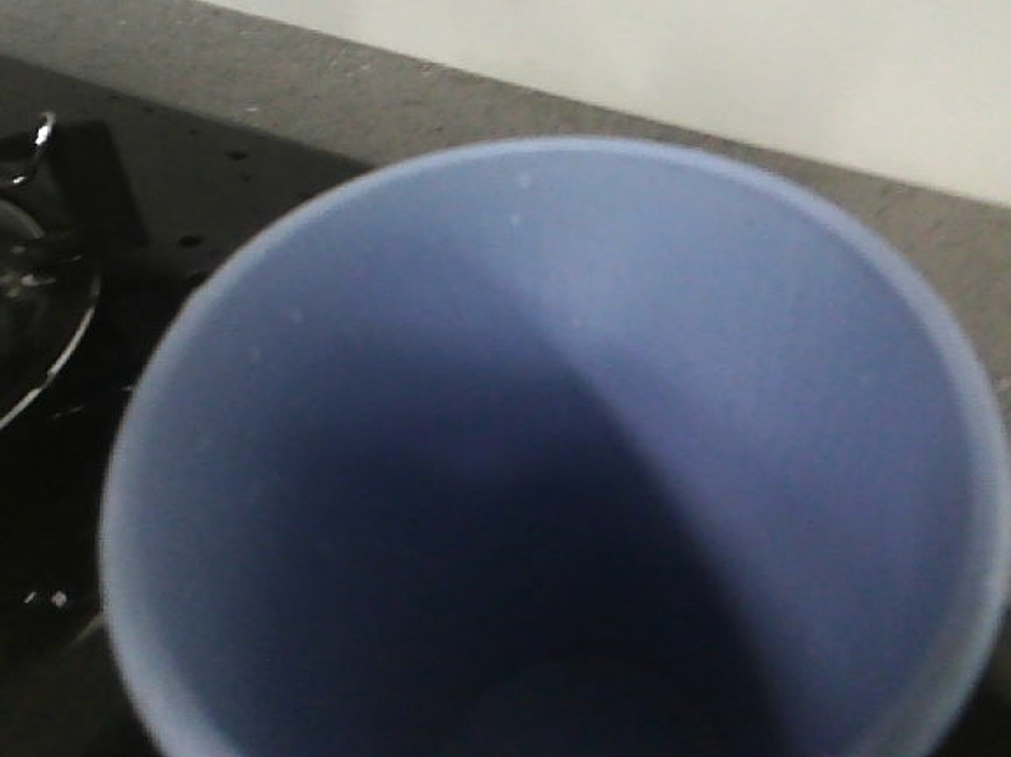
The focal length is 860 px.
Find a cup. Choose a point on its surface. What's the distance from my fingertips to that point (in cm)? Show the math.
Where the fingertips would meet: pixel (572, 551), depth ≈ 11.7 cm
Cup: pixel (561, 444), depth ≈ 13.8 cm
Forward = object depth - fingertip depth = 13.8 - 11.7 = 2.1 cm
Right of the fingertips ≈ -0.2 cm
Down from the fingertips ≈ -1.2 cm
Total distance = sqrt(forward^2 + right^2 + down^2) = sqrt(2.1^2 + (-0.2)^2 + (-1.2)^2) = 2.4 cm
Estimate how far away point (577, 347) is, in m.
0.130
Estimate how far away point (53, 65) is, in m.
0.422
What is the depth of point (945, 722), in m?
0.062
